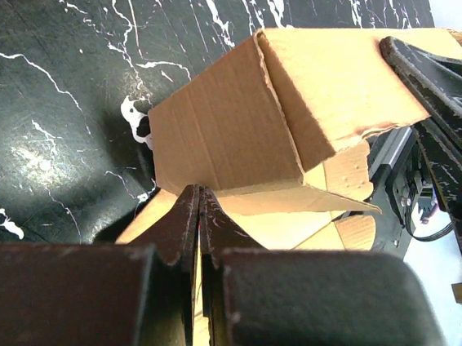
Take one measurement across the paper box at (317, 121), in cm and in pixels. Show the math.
Actual span ≈ 12.9 cm
Edges: (149, 121), (417, 121)
Span in pixels = 417 − 149 = 268 px
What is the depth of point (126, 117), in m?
0.19
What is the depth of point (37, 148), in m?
0.16
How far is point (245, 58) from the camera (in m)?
0.11
